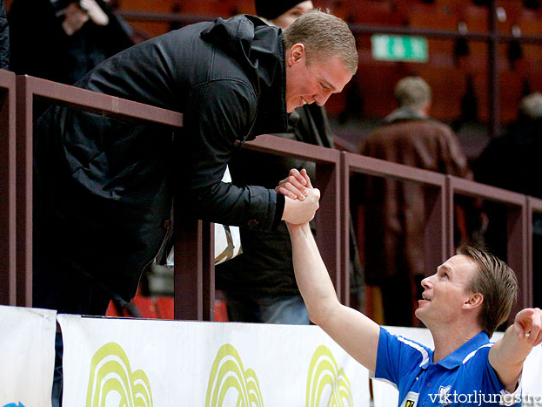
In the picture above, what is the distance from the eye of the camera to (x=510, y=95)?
687 inches

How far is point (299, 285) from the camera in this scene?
6113 millimetres

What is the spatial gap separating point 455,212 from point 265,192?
22.3ft

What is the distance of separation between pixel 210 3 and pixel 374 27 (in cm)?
269

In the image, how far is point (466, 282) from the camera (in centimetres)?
594

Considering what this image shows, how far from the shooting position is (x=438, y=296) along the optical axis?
593cm

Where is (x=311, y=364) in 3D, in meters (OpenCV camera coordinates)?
(0.13, 0.54, 6.72)

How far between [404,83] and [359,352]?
496 cm

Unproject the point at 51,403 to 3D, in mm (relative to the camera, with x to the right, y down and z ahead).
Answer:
(-546, 499, 4984)

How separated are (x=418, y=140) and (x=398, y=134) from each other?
0.13m

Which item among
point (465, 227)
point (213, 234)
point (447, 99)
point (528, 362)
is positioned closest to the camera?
point (213, 234)

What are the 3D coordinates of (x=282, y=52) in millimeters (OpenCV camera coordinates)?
(32, -422, 5598)

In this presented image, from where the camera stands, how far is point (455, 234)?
11963 mm

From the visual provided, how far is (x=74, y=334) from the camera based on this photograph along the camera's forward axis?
16.0 ft

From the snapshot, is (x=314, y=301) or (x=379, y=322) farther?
(x=379, y=322)

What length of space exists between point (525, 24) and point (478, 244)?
39.1ft

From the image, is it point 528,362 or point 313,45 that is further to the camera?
point 528,362

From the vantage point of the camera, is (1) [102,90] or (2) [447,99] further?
(2) [447,99]

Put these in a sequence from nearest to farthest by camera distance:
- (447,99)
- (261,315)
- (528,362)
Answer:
(261,315) < (528,362) < (447,99)

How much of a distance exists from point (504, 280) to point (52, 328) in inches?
69.5

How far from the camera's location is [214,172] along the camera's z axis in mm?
5313

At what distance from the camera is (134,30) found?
526 inches

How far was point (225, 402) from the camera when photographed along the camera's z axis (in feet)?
19.5
